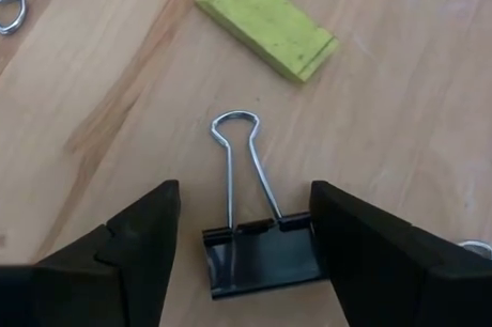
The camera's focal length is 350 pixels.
In my own camera frame, to point at the binder clip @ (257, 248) I have to go down.
